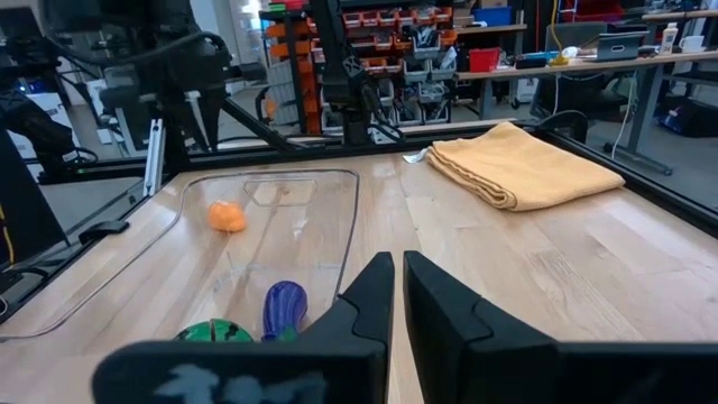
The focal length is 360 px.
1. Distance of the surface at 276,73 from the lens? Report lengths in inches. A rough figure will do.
About 75 inches.
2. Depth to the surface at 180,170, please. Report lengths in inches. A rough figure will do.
About 25 inches.
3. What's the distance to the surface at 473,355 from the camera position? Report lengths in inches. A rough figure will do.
About 2 inches.
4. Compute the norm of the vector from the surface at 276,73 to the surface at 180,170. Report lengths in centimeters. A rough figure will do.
About 143 centimeters.
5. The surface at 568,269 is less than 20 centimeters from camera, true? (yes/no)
No.
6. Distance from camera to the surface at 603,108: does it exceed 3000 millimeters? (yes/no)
No.
